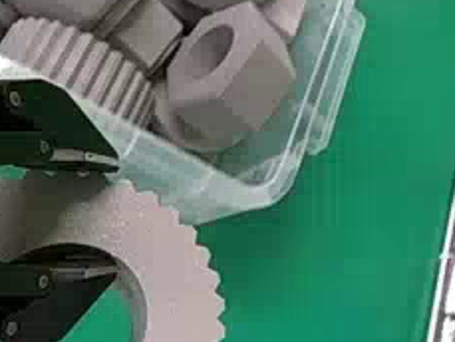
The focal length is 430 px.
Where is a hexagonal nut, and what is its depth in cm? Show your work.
Position in the image: (231, 70)
Edge pixels: (191, 124), (270, 27)
Size in pixels = sqrt((270 - 191)^2 + (124 - 27)^2) = 125 px
True size ≈ 9.1 cm
Depth = focal length * true size / size in pixels = 430 * 9.1 / 125 = 31.3 cm
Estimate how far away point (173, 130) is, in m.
0.345
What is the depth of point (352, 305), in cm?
47.8
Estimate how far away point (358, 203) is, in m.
0.506
